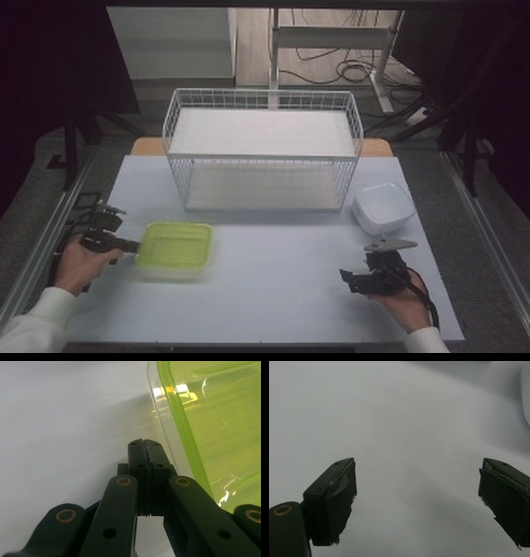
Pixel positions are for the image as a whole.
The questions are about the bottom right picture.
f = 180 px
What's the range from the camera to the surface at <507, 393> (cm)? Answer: 17.3 centimeters
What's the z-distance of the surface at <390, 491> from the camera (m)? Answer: 0.141 meters
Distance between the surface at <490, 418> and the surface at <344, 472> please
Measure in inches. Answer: 5.6 inches
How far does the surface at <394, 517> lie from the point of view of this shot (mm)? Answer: 134 millimeters
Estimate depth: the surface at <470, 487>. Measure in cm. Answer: 13.9 centimeters
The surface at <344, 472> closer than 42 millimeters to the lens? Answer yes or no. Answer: no
